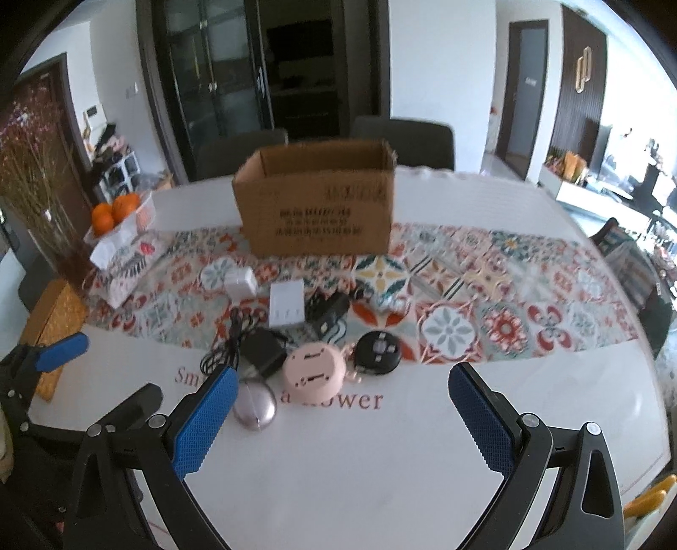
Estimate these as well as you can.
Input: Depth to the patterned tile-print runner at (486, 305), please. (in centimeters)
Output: Looks like 35.2 centimeters.
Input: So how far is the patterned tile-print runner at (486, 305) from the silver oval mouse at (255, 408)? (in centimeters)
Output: approx 34.3 centimeters
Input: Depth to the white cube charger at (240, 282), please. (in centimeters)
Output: About 35.1 centimeters from the camera.
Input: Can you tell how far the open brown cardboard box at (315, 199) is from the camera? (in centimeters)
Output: Somewhere near 34.4 centimeters.
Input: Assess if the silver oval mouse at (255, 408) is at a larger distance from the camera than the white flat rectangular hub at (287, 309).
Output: No.
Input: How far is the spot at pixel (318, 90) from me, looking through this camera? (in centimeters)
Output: It's roughly 252.4 centimeters from the lens.
